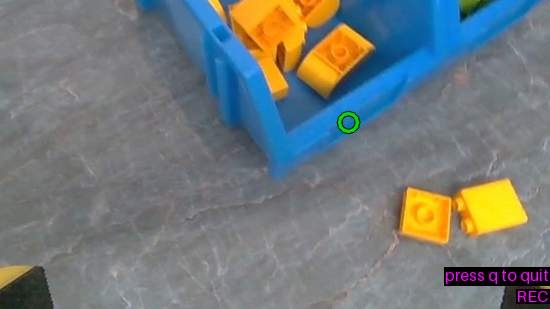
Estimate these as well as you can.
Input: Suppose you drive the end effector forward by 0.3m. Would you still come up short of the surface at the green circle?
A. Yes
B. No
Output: B. No
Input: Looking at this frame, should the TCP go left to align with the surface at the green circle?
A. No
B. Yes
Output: A. No
